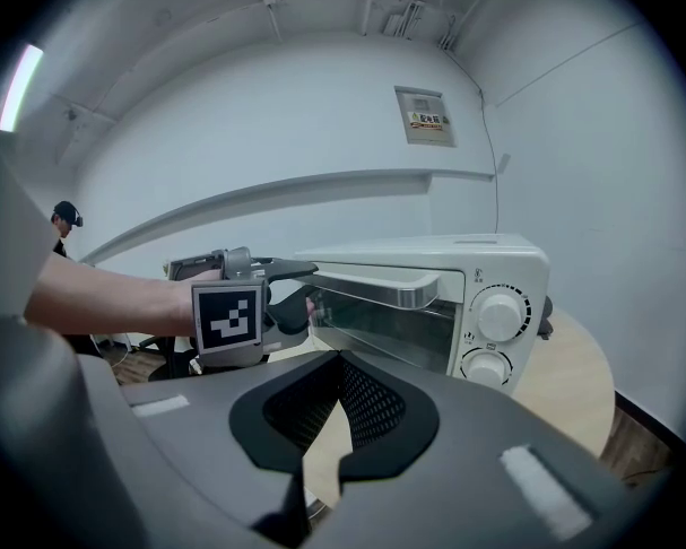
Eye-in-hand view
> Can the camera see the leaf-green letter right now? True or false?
False.
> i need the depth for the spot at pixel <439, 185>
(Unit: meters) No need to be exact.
About 1.10 meters.
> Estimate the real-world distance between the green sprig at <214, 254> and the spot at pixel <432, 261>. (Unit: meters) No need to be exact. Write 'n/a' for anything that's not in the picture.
n/a
